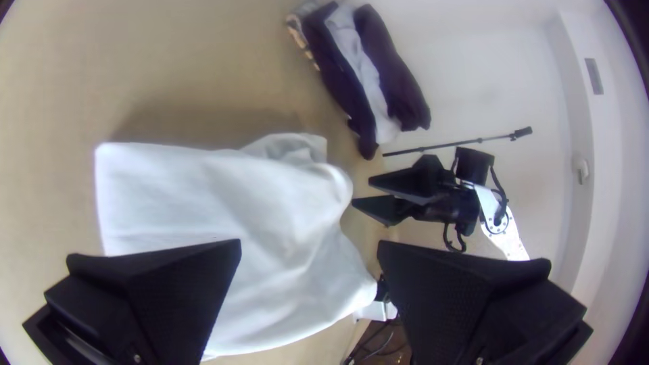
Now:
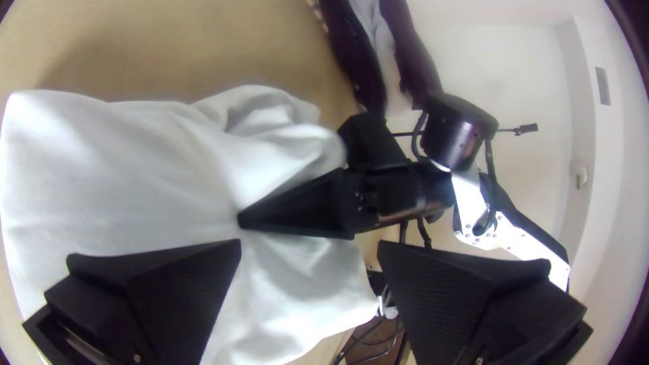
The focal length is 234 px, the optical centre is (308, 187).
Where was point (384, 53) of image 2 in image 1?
[369, 84]
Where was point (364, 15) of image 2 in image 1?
[348, 52]
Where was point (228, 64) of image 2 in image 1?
[237, 112]
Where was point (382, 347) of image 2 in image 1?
[396, 355]
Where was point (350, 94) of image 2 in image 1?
[344, 124]
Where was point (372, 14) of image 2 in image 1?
[355, 50]
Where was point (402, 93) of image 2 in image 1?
[390, 118]
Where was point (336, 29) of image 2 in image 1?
[325, 66]
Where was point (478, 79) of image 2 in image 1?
[473, 89]
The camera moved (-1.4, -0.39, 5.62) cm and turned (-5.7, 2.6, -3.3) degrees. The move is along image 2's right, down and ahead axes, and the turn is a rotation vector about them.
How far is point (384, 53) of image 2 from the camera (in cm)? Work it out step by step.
Match in image 1: (369, 84)
Lens distortion: too large to triangulate
Estimated depth ≈ 31.2 cm
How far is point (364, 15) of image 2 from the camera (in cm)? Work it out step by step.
Match in image 1: (348, 52)
Lens distortion: too large to triangulate
Estimated depth ≈ 26.9 cm
